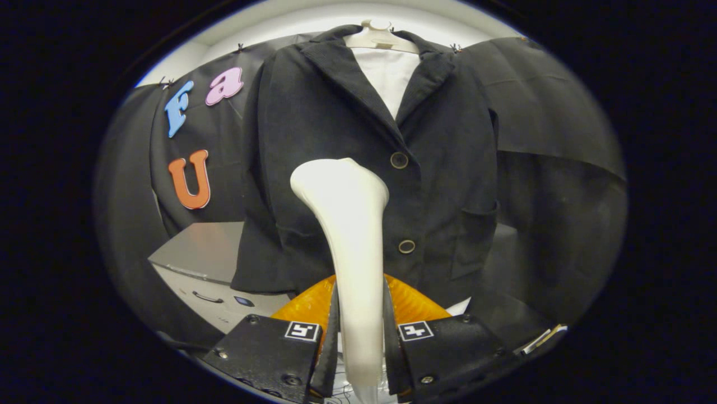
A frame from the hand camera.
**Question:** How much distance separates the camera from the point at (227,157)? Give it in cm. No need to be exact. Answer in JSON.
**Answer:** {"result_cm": 54}

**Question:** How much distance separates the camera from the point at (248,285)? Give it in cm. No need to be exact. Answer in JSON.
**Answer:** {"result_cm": 21}

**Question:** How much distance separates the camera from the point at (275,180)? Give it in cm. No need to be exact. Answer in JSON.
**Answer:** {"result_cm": 20}

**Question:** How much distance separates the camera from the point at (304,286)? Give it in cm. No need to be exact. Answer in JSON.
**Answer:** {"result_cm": 22}

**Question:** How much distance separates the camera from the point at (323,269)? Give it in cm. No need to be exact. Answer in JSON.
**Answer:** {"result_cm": 21}

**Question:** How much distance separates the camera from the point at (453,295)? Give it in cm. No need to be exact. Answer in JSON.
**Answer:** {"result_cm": 28}

